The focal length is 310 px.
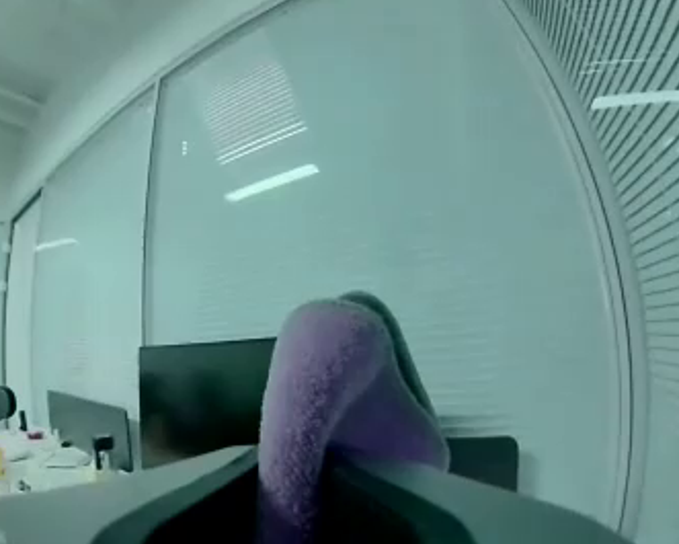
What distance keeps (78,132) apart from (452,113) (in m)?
2.114

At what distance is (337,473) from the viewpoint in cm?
8.2

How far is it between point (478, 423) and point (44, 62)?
387.9cm

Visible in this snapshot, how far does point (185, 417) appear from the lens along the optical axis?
62.3 cm

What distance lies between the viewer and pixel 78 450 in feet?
3.243

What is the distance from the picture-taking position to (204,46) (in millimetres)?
1112

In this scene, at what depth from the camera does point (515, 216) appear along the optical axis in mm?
637

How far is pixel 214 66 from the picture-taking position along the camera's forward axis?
108.5 centimetres

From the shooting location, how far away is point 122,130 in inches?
50.43

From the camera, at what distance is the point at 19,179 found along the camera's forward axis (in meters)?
1.973

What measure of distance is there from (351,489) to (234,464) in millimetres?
36

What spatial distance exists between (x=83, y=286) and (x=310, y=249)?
3.994ft

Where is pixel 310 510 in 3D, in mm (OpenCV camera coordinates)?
(-7, 74, 81)

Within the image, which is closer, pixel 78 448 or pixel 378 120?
pixel 378 120

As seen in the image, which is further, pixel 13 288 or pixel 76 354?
pixel 13 288

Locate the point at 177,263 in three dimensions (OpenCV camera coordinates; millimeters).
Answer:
(-538, -34, 953)

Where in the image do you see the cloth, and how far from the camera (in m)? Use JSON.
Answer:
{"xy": [321, 458], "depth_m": 0.087}

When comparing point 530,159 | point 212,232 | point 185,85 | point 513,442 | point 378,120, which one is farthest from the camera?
point 185,85
